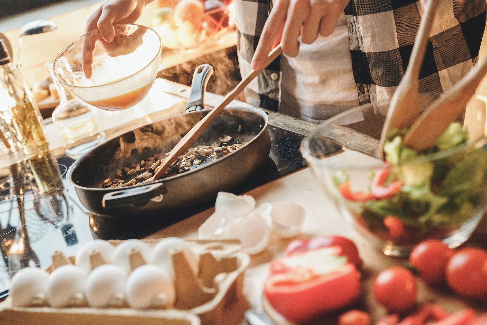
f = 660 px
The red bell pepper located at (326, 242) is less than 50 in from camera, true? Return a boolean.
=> True
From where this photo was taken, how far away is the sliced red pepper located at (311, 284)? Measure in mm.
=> About 600 mm.
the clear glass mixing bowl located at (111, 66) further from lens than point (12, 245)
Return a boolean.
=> True
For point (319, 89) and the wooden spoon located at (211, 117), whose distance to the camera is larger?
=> That would be point (319, 89).
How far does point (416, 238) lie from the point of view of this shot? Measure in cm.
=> It's 64.4 cm away.
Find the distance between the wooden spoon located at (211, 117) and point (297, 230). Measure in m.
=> ~0.228 m
